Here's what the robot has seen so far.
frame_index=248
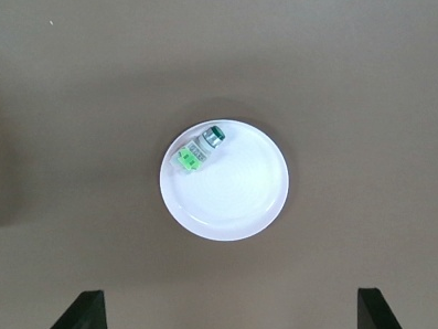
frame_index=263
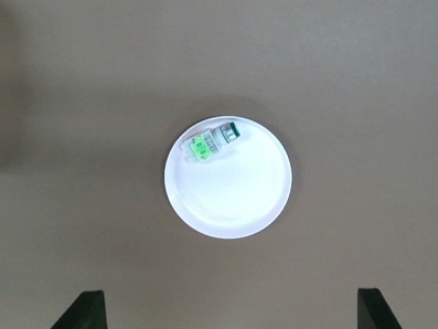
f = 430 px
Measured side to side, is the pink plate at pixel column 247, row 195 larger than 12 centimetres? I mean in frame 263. yes
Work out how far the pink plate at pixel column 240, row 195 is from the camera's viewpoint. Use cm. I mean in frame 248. 63.4 centimetres
